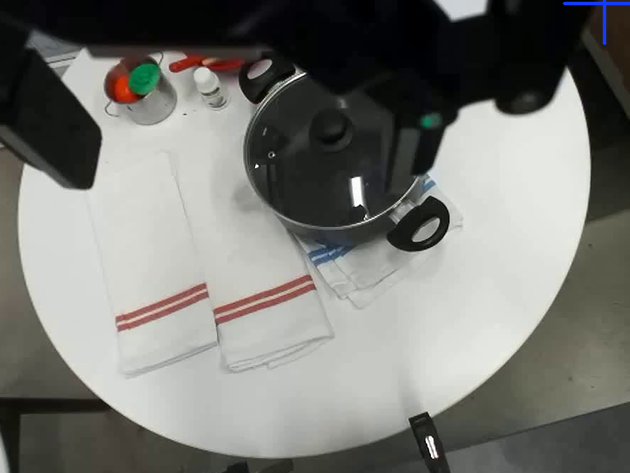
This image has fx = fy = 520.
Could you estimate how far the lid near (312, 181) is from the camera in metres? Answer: 0.68
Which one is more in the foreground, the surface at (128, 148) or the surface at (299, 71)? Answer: surface at (299, 71)
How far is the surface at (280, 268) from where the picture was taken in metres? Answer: 0.76
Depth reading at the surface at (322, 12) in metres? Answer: 0.08
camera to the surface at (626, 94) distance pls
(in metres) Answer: 0.99
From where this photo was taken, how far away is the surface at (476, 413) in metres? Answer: 1.35
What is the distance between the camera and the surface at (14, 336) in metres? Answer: 1.68
